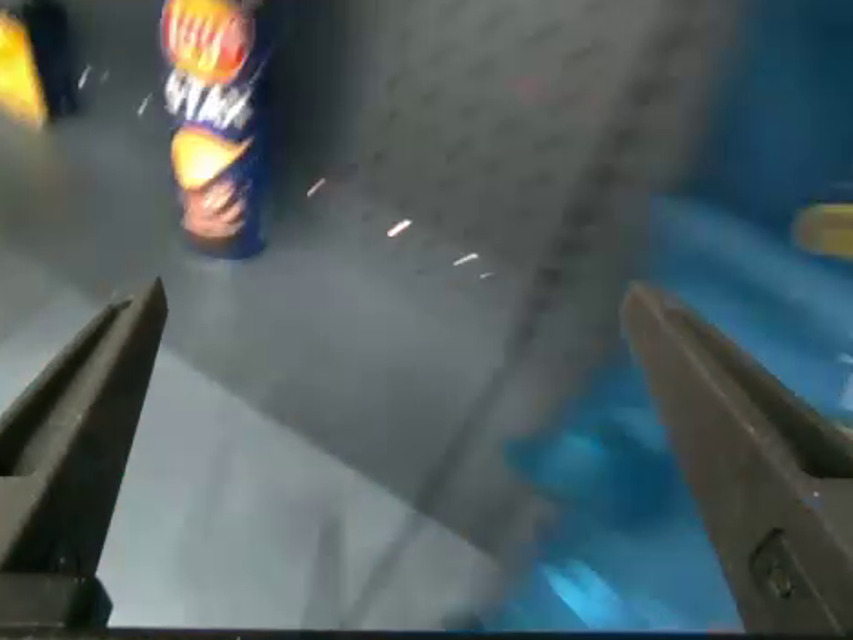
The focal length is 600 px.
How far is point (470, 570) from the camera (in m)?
0.304
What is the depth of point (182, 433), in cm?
33.0
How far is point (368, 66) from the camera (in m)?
0.347
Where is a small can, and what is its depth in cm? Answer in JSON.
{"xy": [215, 22], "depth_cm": 29.5}
